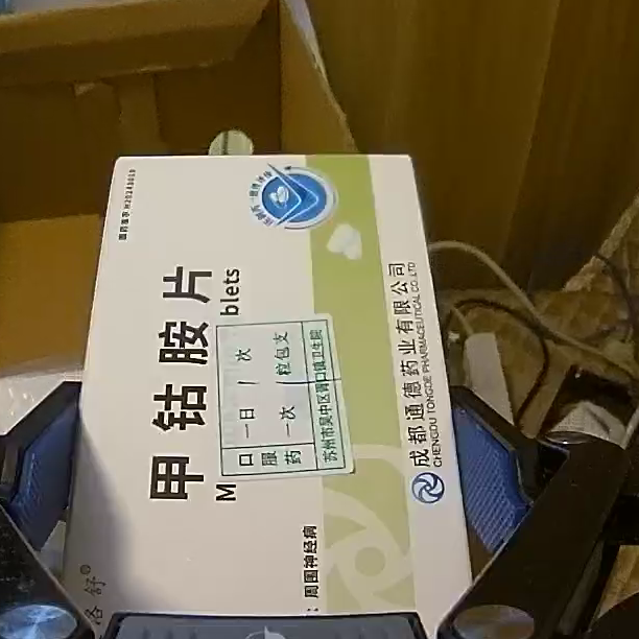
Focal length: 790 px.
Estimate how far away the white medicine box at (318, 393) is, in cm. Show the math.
Real size ≈ 6.4 cm
Opposite edges: (81, 390), (451, 396)
Size in the image = √((451 − 81)² + (396 − 390)²) = 370 px
Distance from the camera = focal length × real size ÷ size in the image = 790 × 6.4 ÷ 370 = 13.7 cm
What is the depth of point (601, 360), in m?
0.725
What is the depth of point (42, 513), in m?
0.104
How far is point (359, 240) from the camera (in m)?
0.152
